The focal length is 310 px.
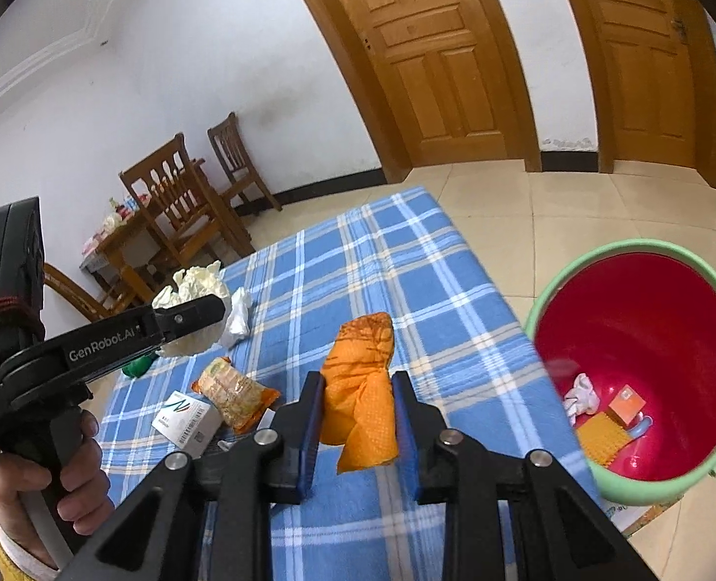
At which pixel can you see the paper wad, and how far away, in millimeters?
[192, 287], 178 millimeters

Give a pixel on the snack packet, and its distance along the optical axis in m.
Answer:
[234, 395], 0.231 m

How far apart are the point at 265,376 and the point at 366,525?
0.164m

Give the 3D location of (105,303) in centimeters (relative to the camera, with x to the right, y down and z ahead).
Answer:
(-179.0, 7.1, 160.1)

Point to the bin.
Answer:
(637, 356)

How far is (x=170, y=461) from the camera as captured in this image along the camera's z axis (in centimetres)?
5.8

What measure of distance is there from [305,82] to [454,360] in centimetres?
197.9

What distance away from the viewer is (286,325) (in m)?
0.305

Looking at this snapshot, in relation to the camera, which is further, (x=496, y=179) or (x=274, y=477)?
(x=496, y=179)

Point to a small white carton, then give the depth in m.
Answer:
[187, 418], 0.220 m

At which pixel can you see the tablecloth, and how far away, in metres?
(380, 267), 0.310 metres

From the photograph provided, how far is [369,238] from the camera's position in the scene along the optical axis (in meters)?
0.362

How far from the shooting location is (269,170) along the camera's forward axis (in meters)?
2.232

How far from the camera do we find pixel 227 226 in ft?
5.345

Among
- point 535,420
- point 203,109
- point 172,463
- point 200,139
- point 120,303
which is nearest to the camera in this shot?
point 172,463

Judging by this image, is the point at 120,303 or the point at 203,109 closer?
the point at 120,303

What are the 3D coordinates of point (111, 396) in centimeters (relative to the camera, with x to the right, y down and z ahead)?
(-40.7, 16.9, 35.6)

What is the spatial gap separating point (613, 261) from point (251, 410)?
37.3 cm

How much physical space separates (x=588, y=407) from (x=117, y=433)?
2.166 feet

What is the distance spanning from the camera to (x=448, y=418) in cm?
17.0

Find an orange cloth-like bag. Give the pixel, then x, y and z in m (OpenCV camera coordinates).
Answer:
(362, 395), at (0.002, 0.040, 0.112)

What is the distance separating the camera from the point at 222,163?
2.248m

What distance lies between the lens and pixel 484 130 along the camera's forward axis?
157.0 cm
